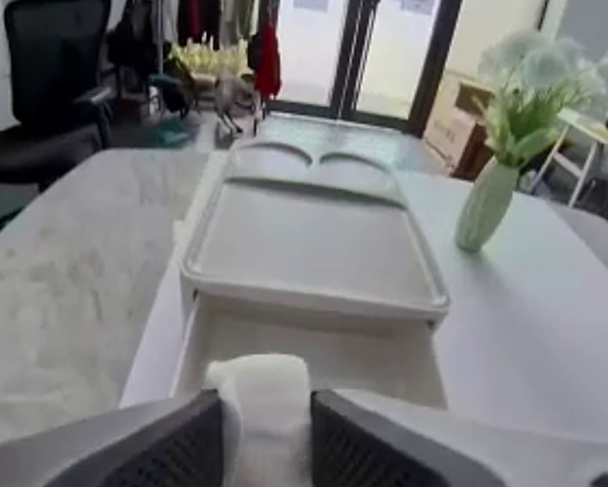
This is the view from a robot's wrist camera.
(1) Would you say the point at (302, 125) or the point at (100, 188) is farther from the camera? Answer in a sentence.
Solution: Of the point at (302, 125) and the point at (100, 188), the one sitting further away is the point at (302, 125).
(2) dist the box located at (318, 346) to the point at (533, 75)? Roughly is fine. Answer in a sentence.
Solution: distance from the box located at (318, 346) to the point at (533, 75) is roughly 0.3 m
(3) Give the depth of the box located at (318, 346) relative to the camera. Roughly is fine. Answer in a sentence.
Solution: In camera coordinates, the box located at (318, 346) has a depth of 0.3 m.
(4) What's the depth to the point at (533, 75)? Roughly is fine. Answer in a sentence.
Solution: Relative to the camera, the point at (533, 75) sits at a depth of 0.3 m.
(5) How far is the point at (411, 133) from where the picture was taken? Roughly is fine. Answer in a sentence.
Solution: By my estimate, the point at (411, 133) is 3.2 m from the camera.
